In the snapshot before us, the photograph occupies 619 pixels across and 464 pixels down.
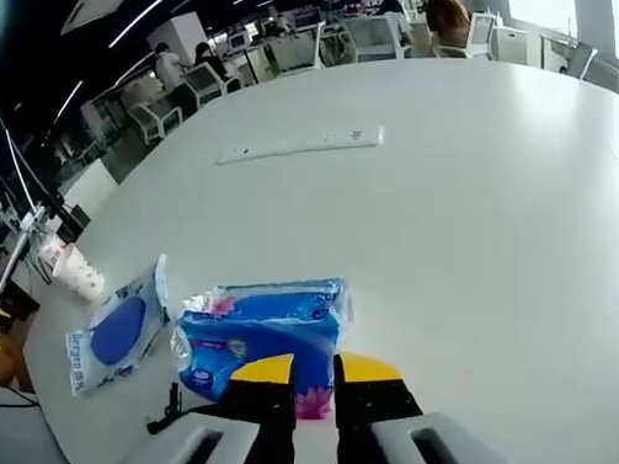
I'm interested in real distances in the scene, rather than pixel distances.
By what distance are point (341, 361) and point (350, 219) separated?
0.589 ft

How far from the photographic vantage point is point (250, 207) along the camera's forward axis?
32.1 cm

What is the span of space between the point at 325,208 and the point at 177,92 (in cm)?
330.3

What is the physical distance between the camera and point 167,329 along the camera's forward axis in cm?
22.4

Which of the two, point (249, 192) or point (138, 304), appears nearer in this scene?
point (138, 304)

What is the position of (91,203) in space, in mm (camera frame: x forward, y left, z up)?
(1458, 1650, 229)

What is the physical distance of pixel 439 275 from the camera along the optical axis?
18.8 centimetres

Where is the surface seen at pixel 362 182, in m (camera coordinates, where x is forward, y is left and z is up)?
(0.292, -0.061, 0.057)

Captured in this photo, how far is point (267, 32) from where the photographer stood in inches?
127.05

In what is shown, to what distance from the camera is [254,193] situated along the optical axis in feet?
1.117

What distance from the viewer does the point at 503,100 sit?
0.360 meters

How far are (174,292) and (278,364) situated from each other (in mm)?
219

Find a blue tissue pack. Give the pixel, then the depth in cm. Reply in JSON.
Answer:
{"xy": [260, 332], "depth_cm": 17.0}

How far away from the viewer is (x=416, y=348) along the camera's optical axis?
156mm

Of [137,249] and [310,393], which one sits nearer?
[310,393]

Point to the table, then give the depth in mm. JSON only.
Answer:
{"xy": [494, 222], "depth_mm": 202}

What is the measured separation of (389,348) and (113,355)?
28.6 cm

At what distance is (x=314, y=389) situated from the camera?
0.478 ft

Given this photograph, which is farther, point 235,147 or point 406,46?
point 406,46
